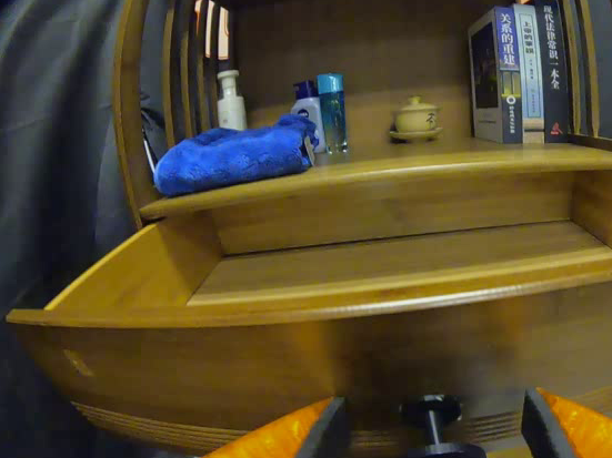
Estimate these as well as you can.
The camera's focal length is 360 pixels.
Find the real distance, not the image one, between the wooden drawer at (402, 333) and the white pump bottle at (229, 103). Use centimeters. Close to 54.7 cm.
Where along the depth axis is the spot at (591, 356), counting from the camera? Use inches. Its depth is about 4.8 in.
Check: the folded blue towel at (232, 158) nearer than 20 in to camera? yes
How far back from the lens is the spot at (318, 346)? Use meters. Its depth is about 0.140 m.
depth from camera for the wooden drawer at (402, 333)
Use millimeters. It's roughly 131 mm from the lens.
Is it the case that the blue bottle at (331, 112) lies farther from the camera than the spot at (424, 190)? yes
